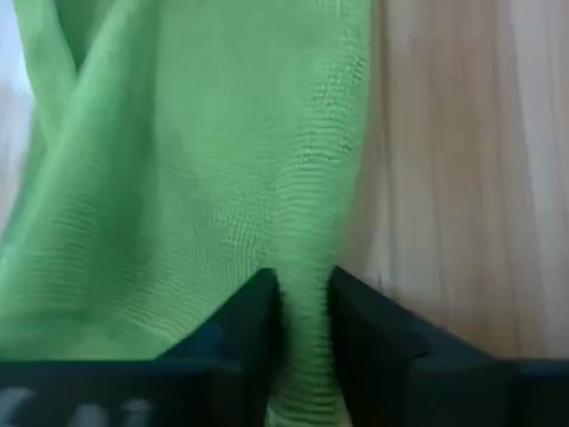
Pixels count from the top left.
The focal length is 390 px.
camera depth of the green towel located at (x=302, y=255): 3.9 in
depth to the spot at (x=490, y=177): 3.5 in
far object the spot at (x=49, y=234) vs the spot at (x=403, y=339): the spot at (x=49, y=234)
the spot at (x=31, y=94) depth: 6.4 in
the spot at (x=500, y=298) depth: 3.3 in
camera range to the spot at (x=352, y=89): 4.1 in
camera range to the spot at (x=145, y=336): 4.6 in
